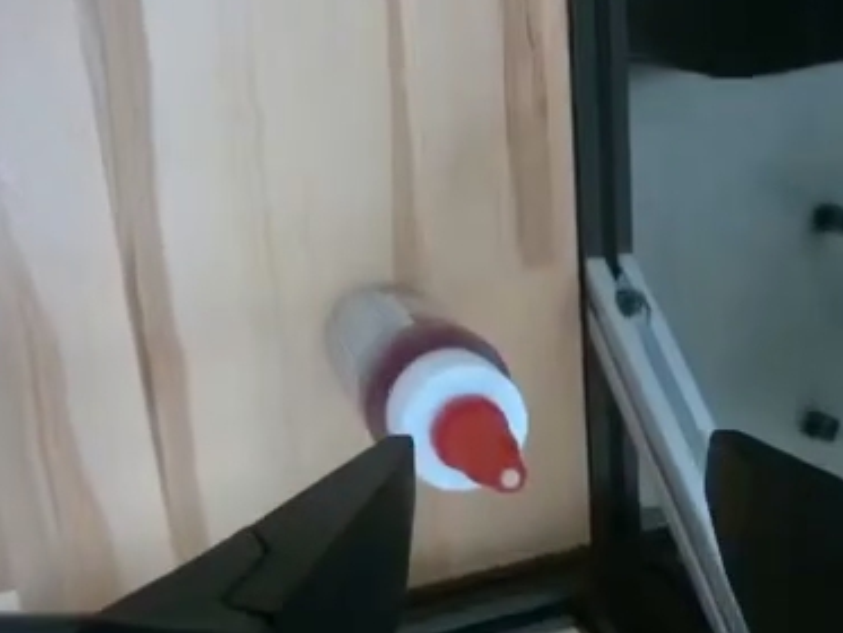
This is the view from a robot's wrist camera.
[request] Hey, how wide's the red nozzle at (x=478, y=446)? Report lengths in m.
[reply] 0.02m
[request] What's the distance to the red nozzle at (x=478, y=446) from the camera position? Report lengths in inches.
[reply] 6in
